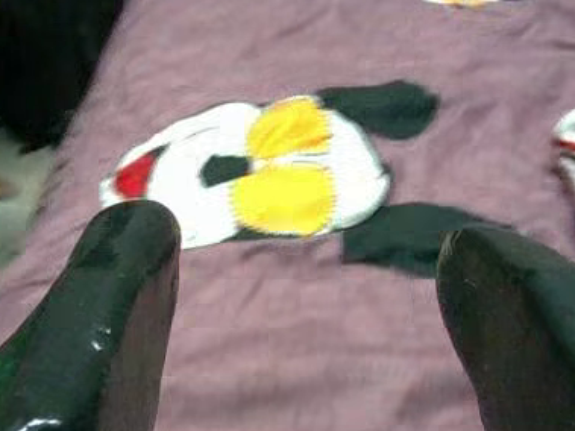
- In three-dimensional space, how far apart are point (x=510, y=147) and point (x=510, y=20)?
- 27.7 centimetres
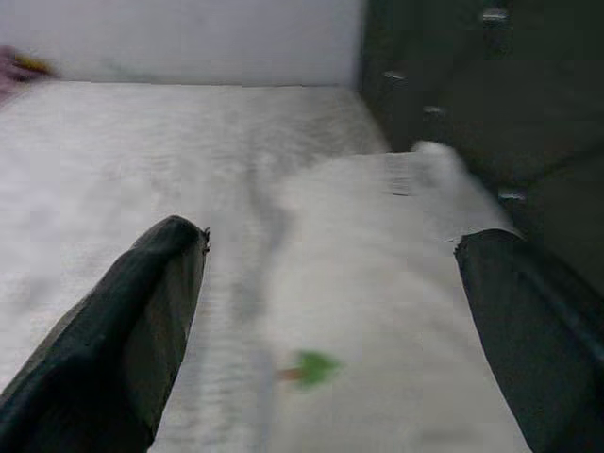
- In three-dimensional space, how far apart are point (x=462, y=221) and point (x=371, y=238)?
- 12.2 centimetres
